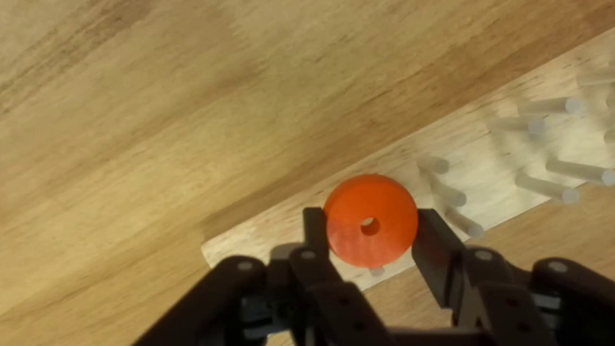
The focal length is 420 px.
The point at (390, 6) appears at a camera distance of 191mm.
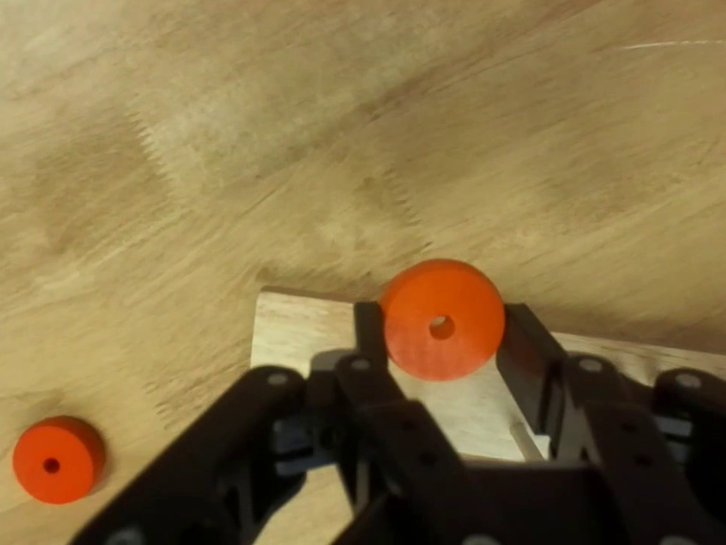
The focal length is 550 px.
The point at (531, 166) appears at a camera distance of 215mm.
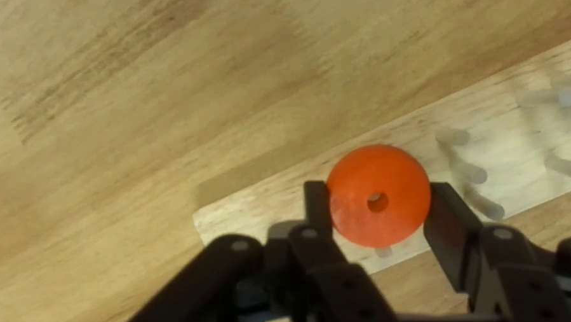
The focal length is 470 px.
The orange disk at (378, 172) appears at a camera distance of 157mm.
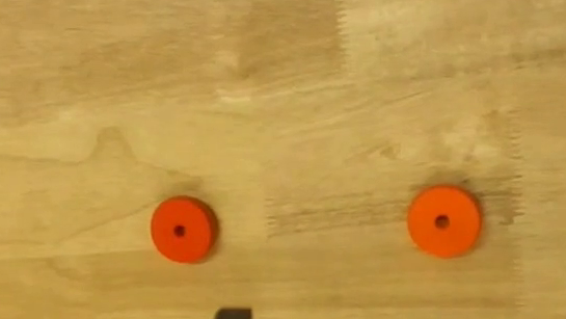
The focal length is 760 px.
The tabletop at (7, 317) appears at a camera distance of 464mm.
